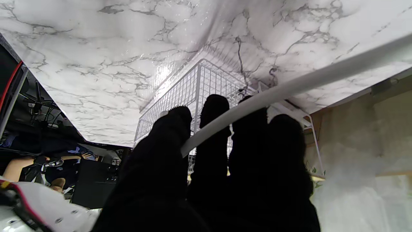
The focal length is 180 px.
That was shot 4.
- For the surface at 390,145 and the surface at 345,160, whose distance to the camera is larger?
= surface at 345,160
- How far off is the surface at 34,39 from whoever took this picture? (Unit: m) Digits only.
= 0.306
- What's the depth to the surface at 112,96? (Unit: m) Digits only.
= 0.478
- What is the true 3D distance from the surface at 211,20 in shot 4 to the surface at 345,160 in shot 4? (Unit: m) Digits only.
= 0.652
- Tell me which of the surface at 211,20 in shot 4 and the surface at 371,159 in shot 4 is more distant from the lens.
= surface at 371,159 in shot 4
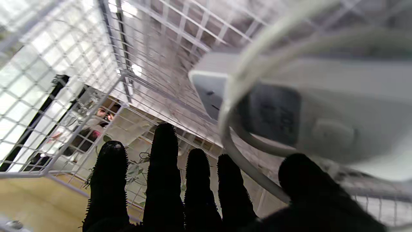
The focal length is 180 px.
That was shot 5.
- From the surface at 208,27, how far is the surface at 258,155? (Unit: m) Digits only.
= 0.277
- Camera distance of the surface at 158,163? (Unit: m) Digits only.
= 0.098
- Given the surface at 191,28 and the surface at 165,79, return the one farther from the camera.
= surface at 165,79
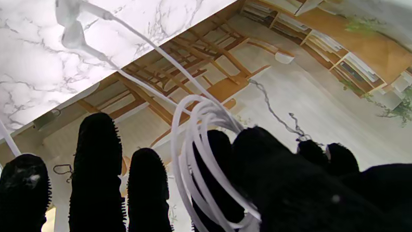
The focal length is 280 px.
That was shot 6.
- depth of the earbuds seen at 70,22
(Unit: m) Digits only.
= 0.313
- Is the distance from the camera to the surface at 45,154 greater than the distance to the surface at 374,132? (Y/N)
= N
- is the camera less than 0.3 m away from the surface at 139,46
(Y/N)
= N
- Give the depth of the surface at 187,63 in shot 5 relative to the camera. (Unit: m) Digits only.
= 0.187
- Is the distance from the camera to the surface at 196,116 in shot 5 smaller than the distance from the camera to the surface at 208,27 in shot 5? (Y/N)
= N
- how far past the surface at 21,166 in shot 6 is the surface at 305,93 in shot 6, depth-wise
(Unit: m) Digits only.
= 0.729
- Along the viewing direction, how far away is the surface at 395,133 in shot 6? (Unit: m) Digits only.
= 0.801
